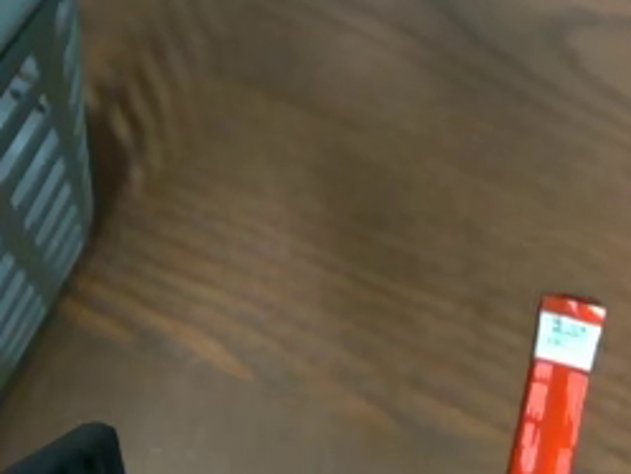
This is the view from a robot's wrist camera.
Input: How far apart are the surface at x=510, y=335 and the surface at x=599, y=51 in real space, point to point (cm)? Answer in JSON.
Output: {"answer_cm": 18.7}
Input: How far apart are the surface at x=335, y=150 and the surface at x=176, y=399 in real space, point to point (cm)? Answer in JSON.
Output: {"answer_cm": 14.7}
Input: How far apart are the surface at x=472, y=21 and the surface at x=277, y=437 in real space, point to point (cm)? Answer in JSON.
Output: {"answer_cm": 25.7}
Input: Need the closer of the surface at x=176, y=399 and the surface at x=599, y=51 to the camera. Answer in JSON.
Output: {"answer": "surface at x=176, y=399"}
Input: The surface at x=335, y=150 closer than 90 cm to the lens? Answer in JSON.
Output: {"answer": true}
Input: For this image, determine the depth of the surface at x=510, y=335. Give it in cm. Answer in JSON.
Output: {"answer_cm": 42.1}
